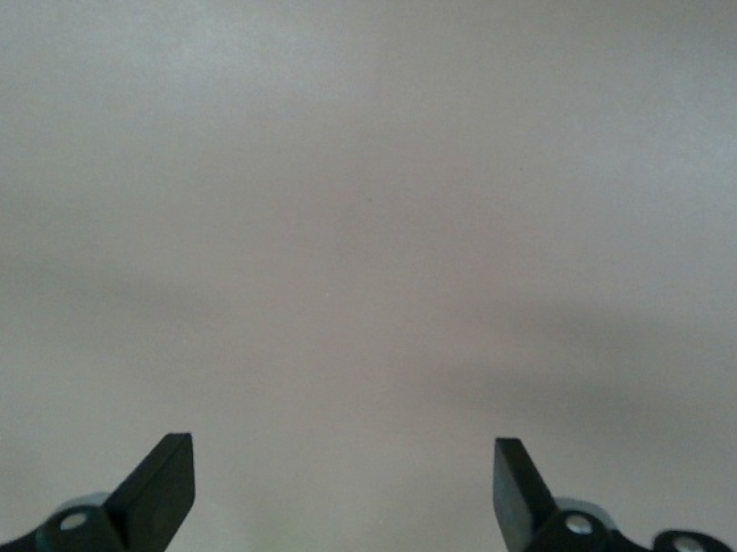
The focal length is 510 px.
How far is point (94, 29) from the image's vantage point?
510 millimetres

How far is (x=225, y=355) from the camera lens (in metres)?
0.58

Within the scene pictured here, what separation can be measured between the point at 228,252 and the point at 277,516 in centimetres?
32.7

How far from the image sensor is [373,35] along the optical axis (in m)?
0.49

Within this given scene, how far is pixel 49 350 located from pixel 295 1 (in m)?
0.47

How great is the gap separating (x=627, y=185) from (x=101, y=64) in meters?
0.55

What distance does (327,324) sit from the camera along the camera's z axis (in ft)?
1.84

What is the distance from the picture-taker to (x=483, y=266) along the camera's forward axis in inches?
20.95

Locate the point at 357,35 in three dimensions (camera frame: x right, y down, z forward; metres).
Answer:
(-0.010, -0.234, 0.490)

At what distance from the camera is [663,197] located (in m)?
0.50

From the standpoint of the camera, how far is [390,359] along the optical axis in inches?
22.25

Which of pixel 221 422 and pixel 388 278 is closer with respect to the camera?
pixel 388 278

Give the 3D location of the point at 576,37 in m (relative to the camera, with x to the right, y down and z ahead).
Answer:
(0.198, -0.227, 0.473)

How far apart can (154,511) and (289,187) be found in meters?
0.43

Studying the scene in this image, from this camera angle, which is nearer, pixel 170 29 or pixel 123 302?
pixel 170 29

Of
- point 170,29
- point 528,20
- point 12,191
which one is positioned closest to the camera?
point 528,20

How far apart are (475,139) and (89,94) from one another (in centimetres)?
39.8

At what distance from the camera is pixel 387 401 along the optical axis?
0.58 meters

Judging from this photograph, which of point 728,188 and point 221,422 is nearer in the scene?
point 728,188

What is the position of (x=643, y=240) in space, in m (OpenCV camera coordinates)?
(0.281, -0.036, 0.511)

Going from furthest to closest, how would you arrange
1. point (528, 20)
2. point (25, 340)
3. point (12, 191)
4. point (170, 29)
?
point (25, 340)
point (12, 191)
point (170, 29)
point (528, 20)

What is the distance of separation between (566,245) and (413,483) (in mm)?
322

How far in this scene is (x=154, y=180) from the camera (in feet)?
1.77
